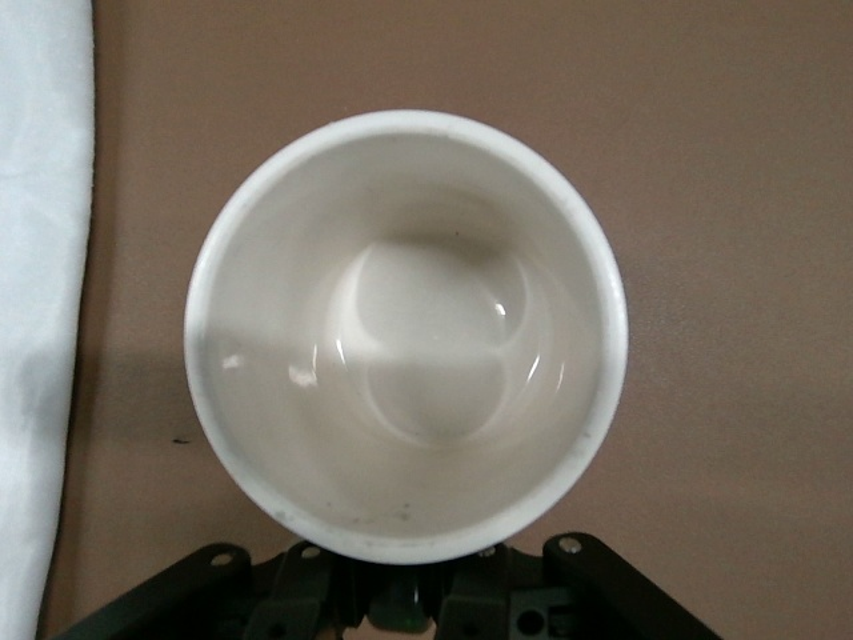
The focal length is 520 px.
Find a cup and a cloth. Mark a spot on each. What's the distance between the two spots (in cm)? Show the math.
Cup: pixel (407, 327), depth ≈ 18.8 cm
Cloth: pixel (45, 34), depth ≈ 19.9 cm
Difference in the image plane ≈ 18.1 cm
Depth difference = 19.9 - 18.8 = 1.1 cm
Straight-line distance = sqrt(difference in the image plane^2 + depth difference^2) = sqrt(18.1^2 + 1.1^2) = 18.1 cm
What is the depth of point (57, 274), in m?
0.196
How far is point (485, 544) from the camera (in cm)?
9.9
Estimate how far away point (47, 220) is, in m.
0.197
